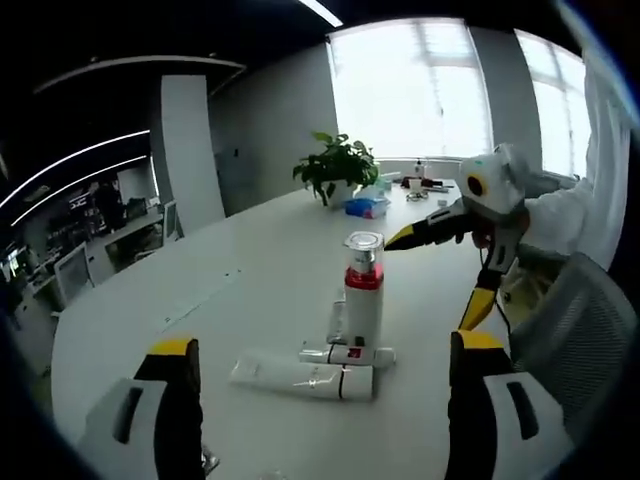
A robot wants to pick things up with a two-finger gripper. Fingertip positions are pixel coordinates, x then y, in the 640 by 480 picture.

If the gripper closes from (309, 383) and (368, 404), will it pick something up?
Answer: No

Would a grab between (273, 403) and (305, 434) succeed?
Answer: No

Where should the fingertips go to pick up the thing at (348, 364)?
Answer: [[326, 266], [397, 277]]

